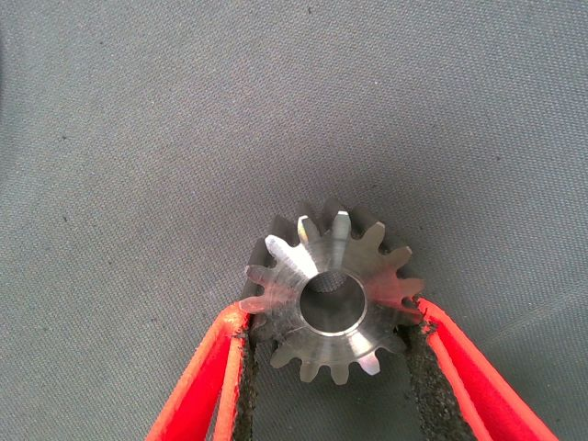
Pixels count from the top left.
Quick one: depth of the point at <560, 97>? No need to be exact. 10 cm
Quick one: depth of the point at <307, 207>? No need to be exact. 9 cm
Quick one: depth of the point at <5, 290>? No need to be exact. 10 cm
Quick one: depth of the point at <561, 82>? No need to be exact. 10 cm
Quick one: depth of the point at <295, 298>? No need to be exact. 8 cm
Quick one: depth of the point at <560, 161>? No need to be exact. 10 cm
